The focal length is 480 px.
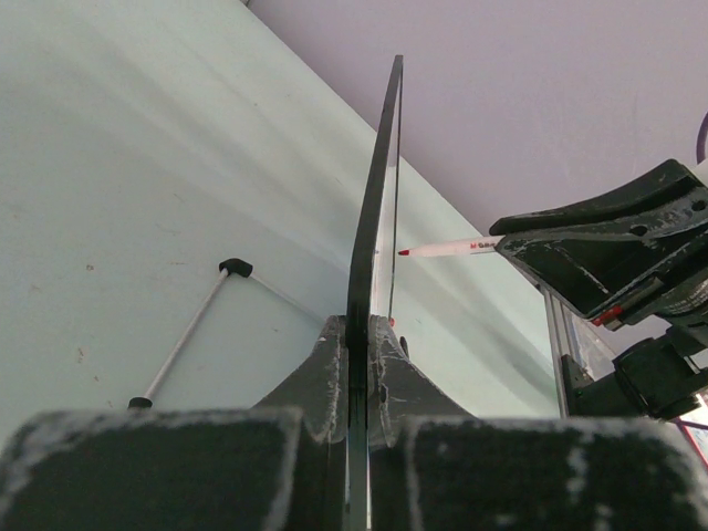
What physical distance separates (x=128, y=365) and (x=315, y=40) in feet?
2.205

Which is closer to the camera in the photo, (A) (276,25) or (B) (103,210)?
(B) (103,210)

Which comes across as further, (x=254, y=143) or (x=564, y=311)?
(x=564, y=311)

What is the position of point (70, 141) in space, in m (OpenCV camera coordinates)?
(-0.197, -0.087, 0.334)

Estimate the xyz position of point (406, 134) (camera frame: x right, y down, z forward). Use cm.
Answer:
(9.0, -22.2, 80.5)

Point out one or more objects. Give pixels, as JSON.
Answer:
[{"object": "thin pen", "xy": [454, 248]}, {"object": "whiteboard", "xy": [378, 211]}]

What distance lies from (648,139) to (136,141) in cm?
71.6

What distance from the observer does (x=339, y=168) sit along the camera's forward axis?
0.602 metres

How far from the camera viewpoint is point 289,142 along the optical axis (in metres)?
0.552

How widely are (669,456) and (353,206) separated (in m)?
0.535

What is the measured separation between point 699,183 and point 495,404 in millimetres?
292

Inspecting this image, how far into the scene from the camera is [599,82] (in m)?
0.698

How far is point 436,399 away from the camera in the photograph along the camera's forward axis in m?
0.082

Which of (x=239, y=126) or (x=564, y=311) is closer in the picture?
(x=239, y=126)

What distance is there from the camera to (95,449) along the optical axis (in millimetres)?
33

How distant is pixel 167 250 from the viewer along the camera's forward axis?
12.95 inches

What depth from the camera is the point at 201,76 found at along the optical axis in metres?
0.514

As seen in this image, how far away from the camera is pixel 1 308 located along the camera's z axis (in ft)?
0.774
